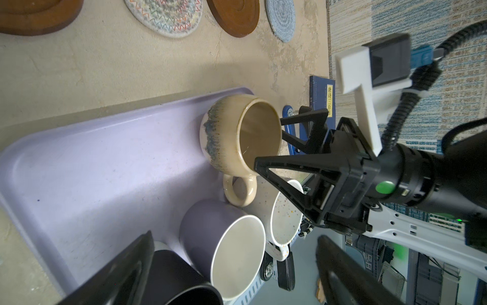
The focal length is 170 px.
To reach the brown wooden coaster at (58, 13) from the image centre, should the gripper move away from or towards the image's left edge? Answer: towards
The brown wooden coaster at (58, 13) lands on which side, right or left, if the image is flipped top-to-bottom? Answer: left
